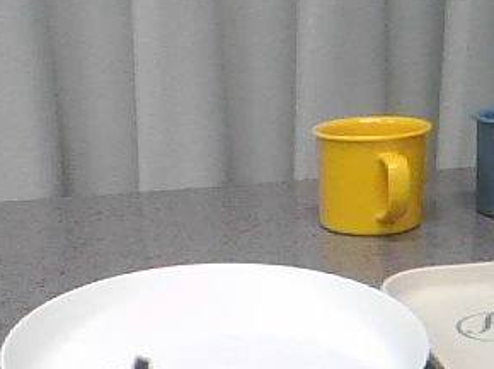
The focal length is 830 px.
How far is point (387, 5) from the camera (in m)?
0.688
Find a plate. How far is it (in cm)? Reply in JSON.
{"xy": [290, 359], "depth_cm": 38.3}
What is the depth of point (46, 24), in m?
0.688
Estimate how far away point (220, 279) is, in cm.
45.3
